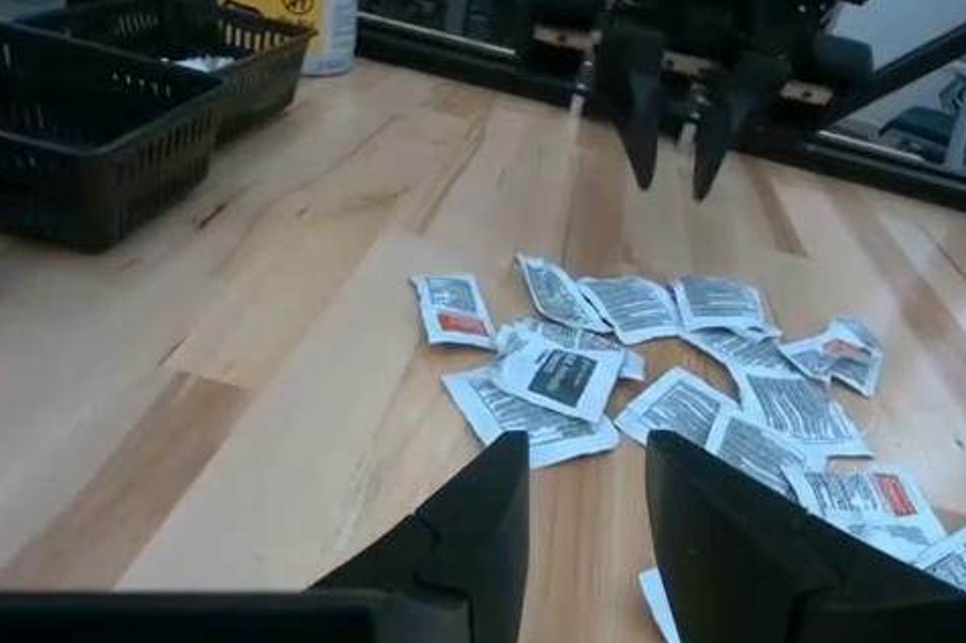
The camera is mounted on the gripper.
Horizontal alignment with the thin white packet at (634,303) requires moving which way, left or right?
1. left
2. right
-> 2
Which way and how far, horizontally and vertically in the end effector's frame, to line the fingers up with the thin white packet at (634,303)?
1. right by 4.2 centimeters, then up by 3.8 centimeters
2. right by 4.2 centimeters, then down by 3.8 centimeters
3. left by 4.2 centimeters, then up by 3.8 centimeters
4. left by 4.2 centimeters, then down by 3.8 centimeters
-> 2
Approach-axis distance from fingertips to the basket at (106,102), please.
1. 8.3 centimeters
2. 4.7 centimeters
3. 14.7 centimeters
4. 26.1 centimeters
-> 4
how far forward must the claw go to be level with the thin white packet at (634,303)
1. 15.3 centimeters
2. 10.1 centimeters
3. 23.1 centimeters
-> 3
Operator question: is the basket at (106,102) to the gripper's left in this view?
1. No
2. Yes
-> 2
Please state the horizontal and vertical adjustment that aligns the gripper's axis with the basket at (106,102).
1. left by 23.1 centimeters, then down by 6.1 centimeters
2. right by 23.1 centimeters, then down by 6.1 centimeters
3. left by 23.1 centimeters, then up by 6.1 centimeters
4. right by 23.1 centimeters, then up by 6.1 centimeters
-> 3
